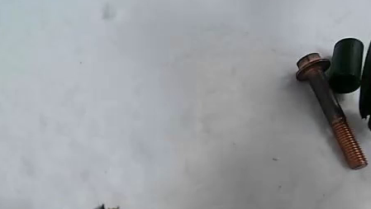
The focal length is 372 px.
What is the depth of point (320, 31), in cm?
27.2
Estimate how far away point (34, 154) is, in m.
0.222
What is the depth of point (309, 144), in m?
0.224
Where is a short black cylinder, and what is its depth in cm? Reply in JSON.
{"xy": [345, 66], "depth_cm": 23.4}
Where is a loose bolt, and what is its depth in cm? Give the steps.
Location: (332, 120)
Opposite edges: (307, 54), (350, 168)
Apparent size = √((350 - 307)² + (168 - 54)²) = 122 px
Real size ≈ 7.7 cm
Distance from the camera = focal length · real size / apparent size = 372 · 7.7 / 122 = 23.5 cm
